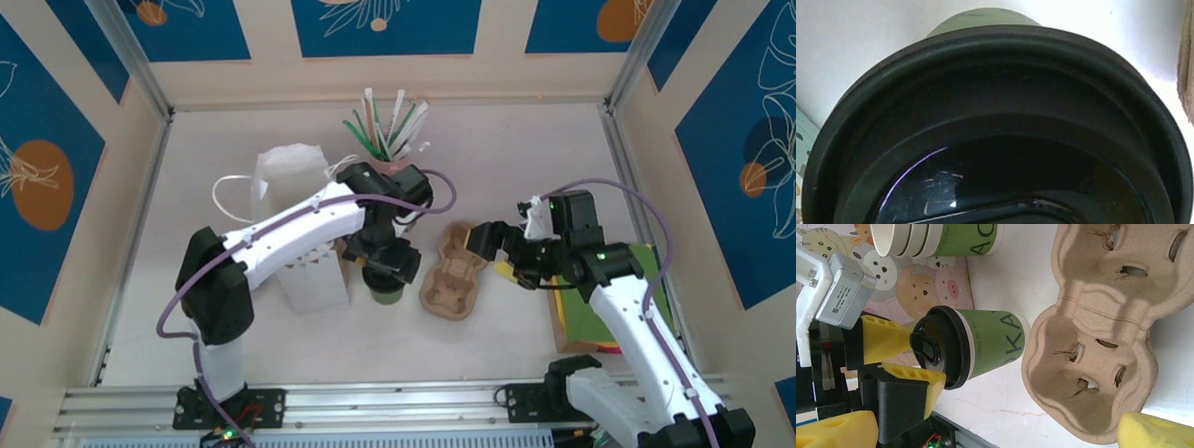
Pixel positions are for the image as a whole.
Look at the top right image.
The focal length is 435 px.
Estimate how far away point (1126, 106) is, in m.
0.09
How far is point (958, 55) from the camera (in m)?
0.08
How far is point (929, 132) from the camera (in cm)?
7.4
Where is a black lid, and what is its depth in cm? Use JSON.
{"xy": [995, 211], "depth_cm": 8.1}
